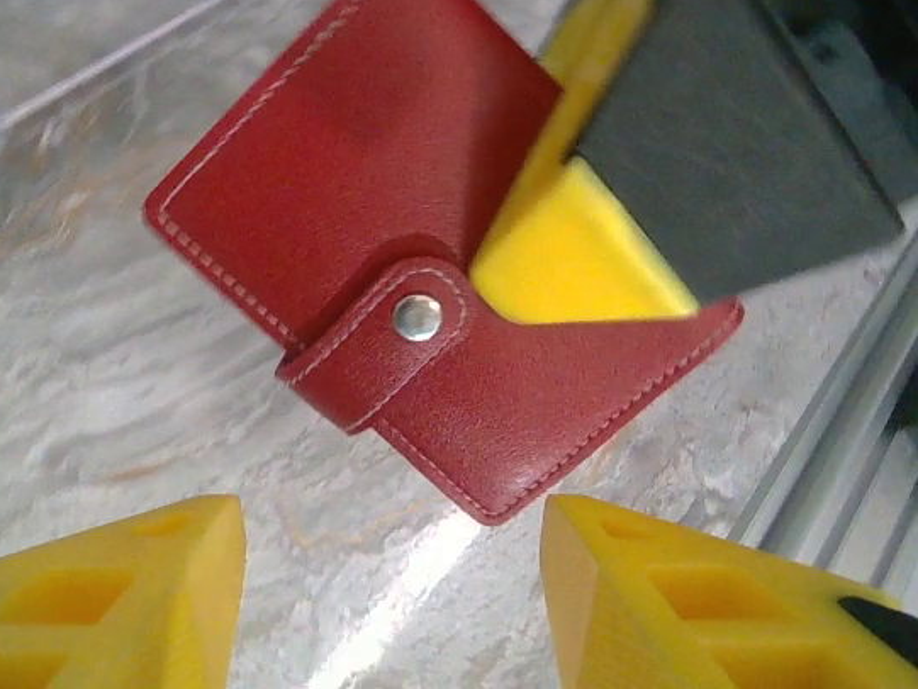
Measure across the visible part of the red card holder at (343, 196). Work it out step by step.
Physical size ≈ 10.1 cm
Edge pixels: (269, 71), (610, 435)
Size in pixels = sqrt((610 - 269)^2 + (435 - 71)^2) = 499 px
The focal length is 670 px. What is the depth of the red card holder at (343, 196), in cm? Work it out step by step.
Distance = focal length * physical size / size in pixels = 670 * 10.1 / 499 = 13.6 cm
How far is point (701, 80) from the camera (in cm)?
9.8
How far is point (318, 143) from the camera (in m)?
0.124
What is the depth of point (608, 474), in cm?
26.0
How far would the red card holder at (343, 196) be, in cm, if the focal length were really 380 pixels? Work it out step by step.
Distance = focal length * physical size / size in pixels = 380 * 10.1 / 499 = 7.7 cm
